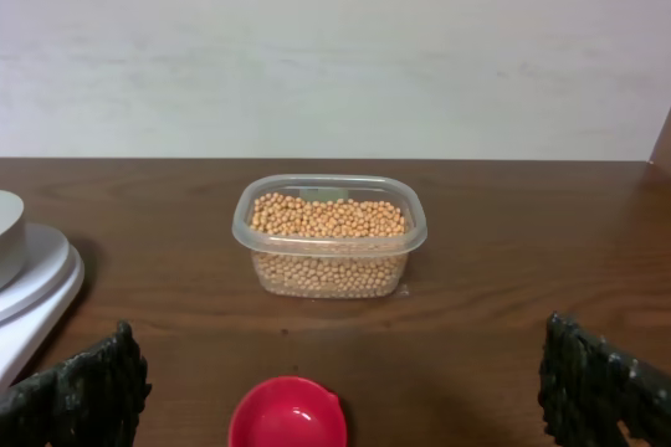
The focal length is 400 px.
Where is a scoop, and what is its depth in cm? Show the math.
Location: (286, 415)
Opposite edges: (235, 411), (341, 411)
Apparent size = 341 − 235 = 106 px
Physical size ≈ 5.9 cm
Distance = focal length × physical size ÷ apparent size = 400 × 5.9 ÷ 106 = 22.3 cm
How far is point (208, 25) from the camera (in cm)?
51.4
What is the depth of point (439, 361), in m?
0.30
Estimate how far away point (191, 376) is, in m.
0.28
